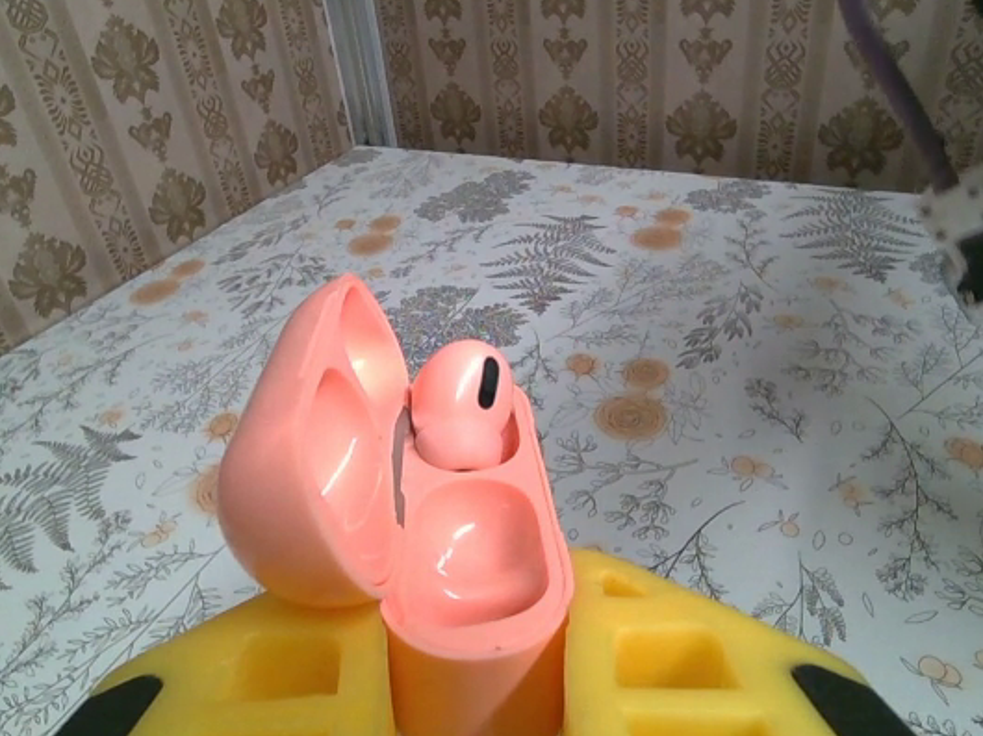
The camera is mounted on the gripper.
> what depth is the charging case at [475, 621] at
Measure in inches. Number only.
3.1
> What vertical offset, in the gripper frame, lies between the seated earbud at [459, 405] and the gripper's approach axis (inches)? Number only. Use signs: + is up.
0.7
> In the wrist camera image, does the gripper need to move up or down to point straight at the lid at [306, 456]?
up
> Test item: indicate whether the lid at [306, 456] is located left or right of the gripper.
left
